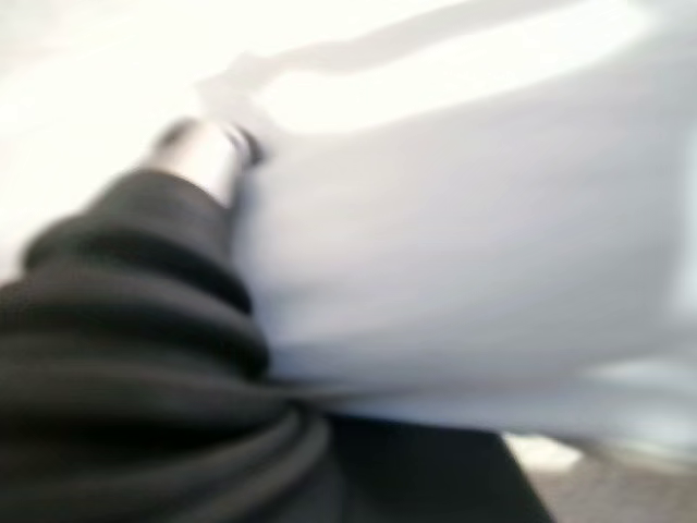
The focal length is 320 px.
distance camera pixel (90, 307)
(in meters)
approximately 0.045 m
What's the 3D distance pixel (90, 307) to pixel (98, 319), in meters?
approximately 0.002 m
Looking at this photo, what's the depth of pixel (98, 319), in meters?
approximately 0.045 m
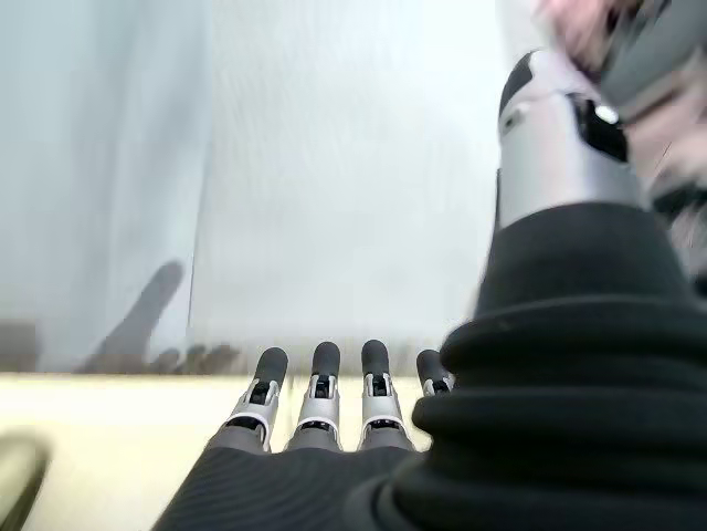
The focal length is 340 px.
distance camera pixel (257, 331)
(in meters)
approximately 0.316 m
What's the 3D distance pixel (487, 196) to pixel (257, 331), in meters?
approximately 0.289 m
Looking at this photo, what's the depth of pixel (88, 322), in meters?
approximately 0.260 m
